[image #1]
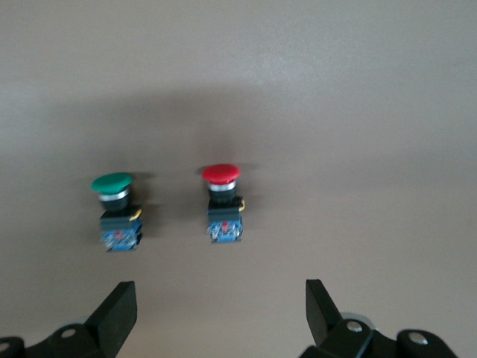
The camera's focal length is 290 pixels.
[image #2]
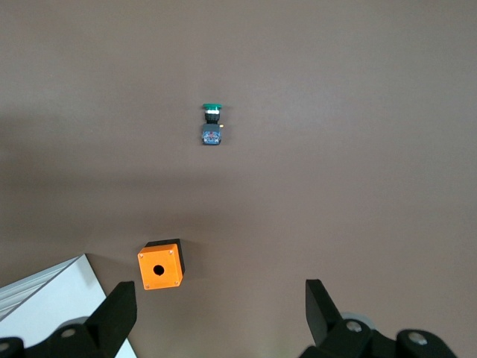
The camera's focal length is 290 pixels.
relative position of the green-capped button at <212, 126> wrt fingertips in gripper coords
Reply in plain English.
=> 39mm left, 117mm up and 413mm forward from the fingertips.
